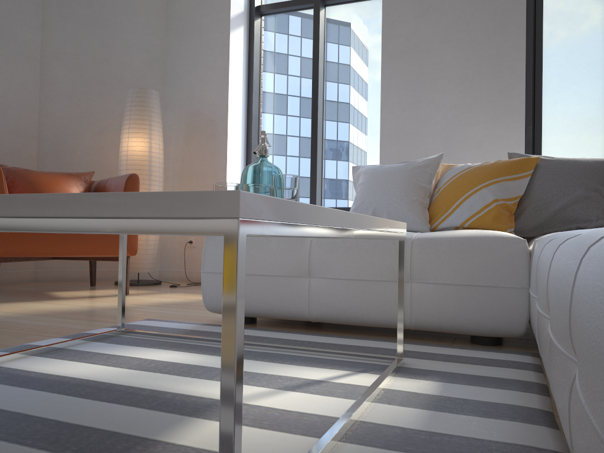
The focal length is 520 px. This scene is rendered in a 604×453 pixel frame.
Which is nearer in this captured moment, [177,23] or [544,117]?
[544,117]

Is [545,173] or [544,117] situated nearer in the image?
[545,173]

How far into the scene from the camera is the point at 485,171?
2535mm

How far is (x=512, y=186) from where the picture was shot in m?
2.48

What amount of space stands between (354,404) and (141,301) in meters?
2.21

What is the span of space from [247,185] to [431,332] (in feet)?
4.06

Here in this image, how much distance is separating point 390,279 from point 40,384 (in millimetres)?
1232

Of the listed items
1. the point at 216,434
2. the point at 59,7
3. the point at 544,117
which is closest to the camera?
the point at 216,434

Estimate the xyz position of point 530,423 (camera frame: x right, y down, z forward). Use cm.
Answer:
(48, 41, 110)

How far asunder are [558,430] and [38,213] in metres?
1.05

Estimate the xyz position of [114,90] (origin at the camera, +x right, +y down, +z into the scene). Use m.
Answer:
(-1.61, -1.16, 4.47)

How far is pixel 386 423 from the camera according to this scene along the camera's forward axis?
108 centimetres

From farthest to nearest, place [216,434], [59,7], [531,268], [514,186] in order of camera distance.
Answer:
[59,7] → [514,186] → [531,268] → [216,434]

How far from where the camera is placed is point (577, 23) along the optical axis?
388 centimetres

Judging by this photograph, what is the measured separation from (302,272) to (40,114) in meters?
3.18

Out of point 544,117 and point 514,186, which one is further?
point 544,117

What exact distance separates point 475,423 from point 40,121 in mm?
4209

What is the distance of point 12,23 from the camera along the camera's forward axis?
401cm

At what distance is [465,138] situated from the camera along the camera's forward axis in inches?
146

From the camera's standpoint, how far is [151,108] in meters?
4.12

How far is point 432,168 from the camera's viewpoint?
2.74 meters

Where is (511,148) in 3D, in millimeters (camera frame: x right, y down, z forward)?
(1436, -531, 3582)

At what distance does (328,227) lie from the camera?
0.91 meters
